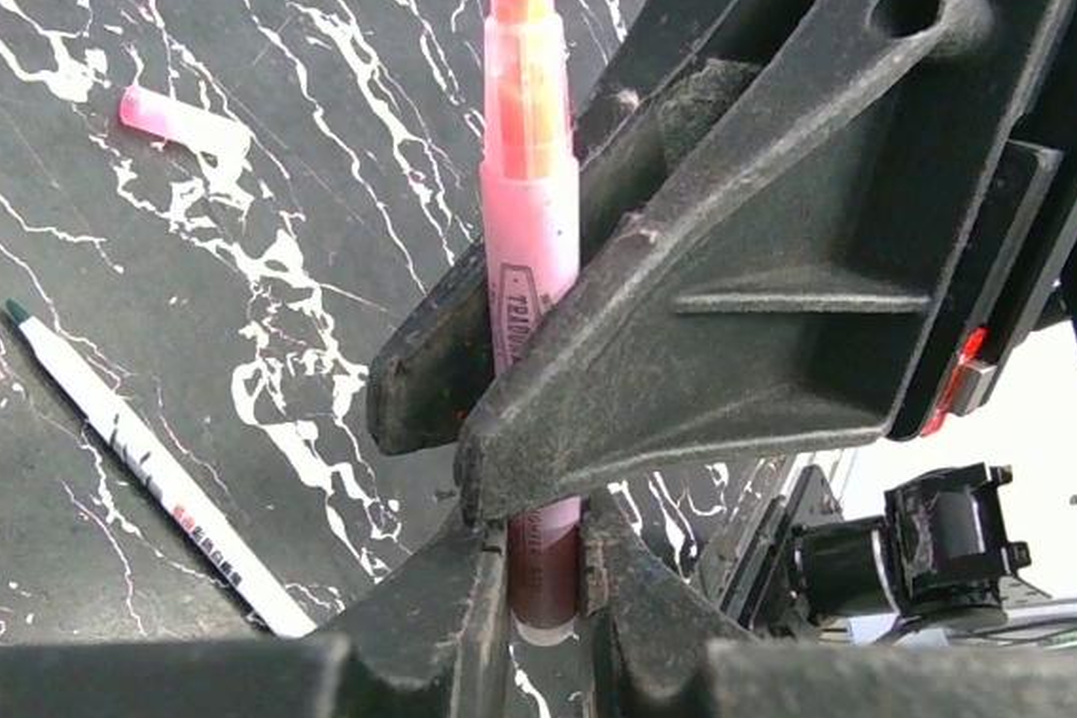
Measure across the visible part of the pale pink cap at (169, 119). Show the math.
Actual size ≈ 4.3 cm
Opposite edges: (122, 101), (247, 151)
Size in the image = sqrt((247 - 122)^2 + (151 - 101)^2) = 135 px
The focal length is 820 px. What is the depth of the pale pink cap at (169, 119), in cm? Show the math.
Distance from the camera = focal length * actual size / size in the image = 820 * 4.3 / 135 = 26.1 cm
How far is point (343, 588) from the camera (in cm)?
27.4
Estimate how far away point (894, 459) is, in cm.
77.5
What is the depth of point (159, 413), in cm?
24.0
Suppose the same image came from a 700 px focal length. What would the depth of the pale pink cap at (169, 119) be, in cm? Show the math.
Distance from the camera = focal length * actual size / size in the image = 700 * 4.3 / 135 = 22.3 cm
